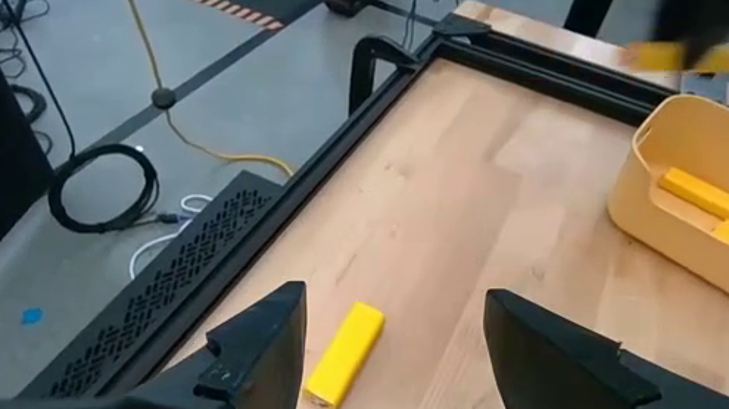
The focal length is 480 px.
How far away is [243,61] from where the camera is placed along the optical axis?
6.771 ft

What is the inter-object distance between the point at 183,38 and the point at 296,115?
2.450 ft

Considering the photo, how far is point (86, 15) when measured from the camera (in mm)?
2240

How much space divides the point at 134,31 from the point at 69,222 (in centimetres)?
120.8

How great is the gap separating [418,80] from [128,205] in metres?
1.195

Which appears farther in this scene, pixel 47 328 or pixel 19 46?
pixel 19 46

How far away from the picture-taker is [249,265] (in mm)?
369

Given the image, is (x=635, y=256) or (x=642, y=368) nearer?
(x=642, y=368)

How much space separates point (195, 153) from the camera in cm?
165.7

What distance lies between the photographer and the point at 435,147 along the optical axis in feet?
1.601

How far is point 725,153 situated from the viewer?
0.453 m

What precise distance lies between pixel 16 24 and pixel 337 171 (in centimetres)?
235.9

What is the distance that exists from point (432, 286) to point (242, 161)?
138.0 centimetres

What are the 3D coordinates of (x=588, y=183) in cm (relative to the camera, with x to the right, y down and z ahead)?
(22.1, -2.1, 47.3)

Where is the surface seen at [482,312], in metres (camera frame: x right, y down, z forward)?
(0.089, 0.083, 0.359)

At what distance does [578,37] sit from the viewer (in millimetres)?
671

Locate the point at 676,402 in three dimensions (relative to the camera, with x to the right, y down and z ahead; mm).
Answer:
(40, 25, 59)

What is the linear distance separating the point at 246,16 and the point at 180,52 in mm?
419

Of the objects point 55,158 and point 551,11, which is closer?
point 55,158

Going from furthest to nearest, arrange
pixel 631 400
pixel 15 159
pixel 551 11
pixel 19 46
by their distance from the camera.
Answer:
pixel 551 11, pixel 19 46, pixel 15 159, pixel 631 400

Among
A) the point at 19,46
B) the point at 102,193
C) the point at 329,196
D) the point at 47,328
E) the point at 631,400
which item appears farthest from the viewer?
the point at 19,46

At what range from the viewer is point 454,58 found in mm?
603

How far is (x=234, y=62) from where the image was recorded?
2.060m
